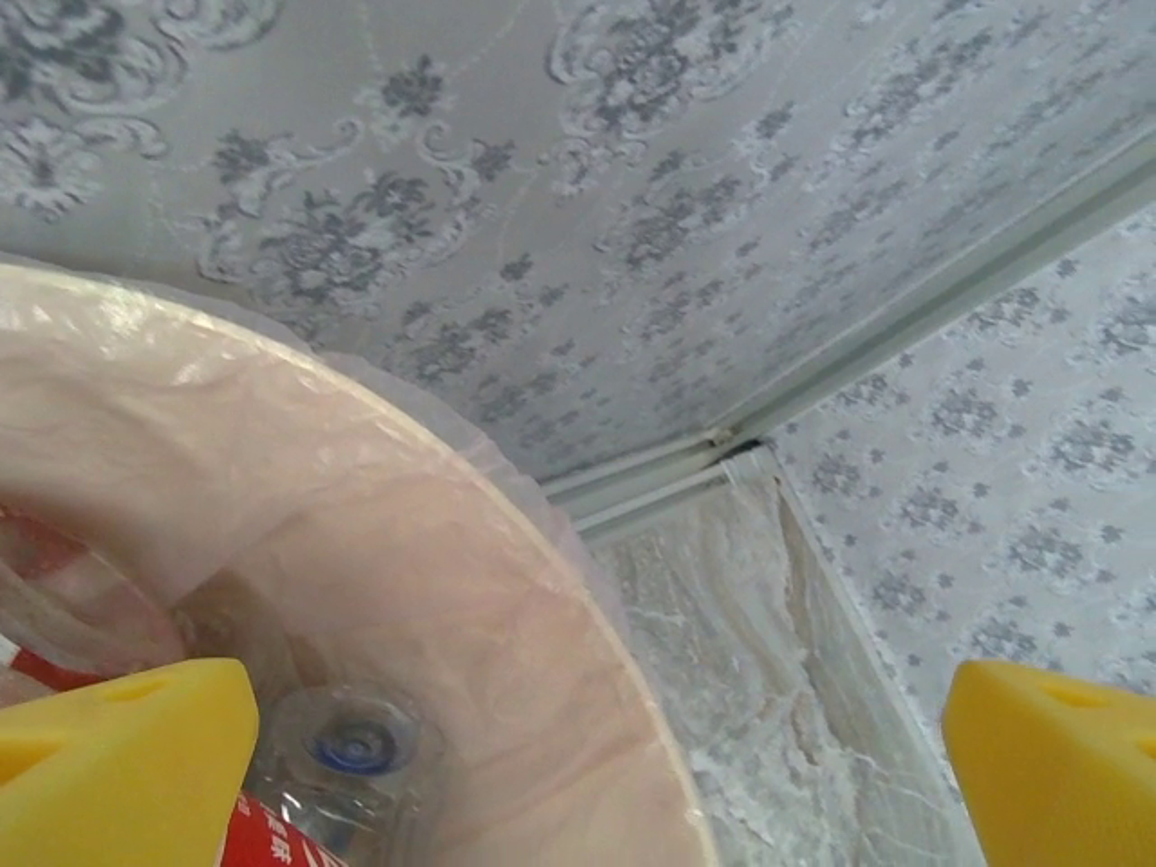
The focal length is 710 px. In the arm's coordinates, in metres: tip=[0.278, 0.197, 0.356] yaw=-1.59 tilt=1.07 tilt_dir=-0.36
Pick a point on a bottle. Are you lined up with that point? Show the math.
Bottle: pixel (347, 759)
Spot straight below the gripper: (327, 778)
Offset right in the image ≈ 0.004 m
Offset up in the image ≈ 0.005 m
Image right, in the arm's axes = (cos(yaw), sin(yaw)) = (cos(-1.59), sin(-1.59)) = (-0.019, -1.000)
Image up, in the arm's axes = (-sin(yaw), cos(yaw)) = (1.000, -0.019)
Move = offset right × image right + offset up × image up = 0.004 × (-0.019, -1.000) + 0.005 × (1.000, -0.019) = (0.005, -0.004) m
Target = tip + move = (0.278, 0.197) + (0.005, -0.004) = (0.283, 0.193) m
Distance to move = √(0.005² + (-0.004)²) = 0.006 m
Lined up (within 0.02 m)? 0.006 < 0.02, so yes
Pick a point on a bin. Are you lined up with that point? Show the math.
Bin: pixel (190, 443)
Spot straight below the gripper: (327, 778)
Offset right in the image ≈ -0.058 m
Offset up in the image ≈ 0.062 m
Image right, in the arm's axes = (cos(yaw), sin(yaw)) = (cos(-1.59), sin(-1.59)) = (-0.019, -1.000)
Image up, in the arm's axes = (-sin(yaw), cos(yaw)) = (1.000, -0.019)
Move = offset right × image right + offset up × image up = -0.058 × (-0.019, -1.000) + 0.062 × (1.000, -0.019) = (0.063, 0.057) m
Target = tip + move = (0.278, 0.197) + (0.063, 0.057) = (0.341, 0.254) m
Distance to move = √(0.063² + 0.057²) = 0.085 m
Lined up (within 0.02 m)? 0.085 ≥ 0.02, so no
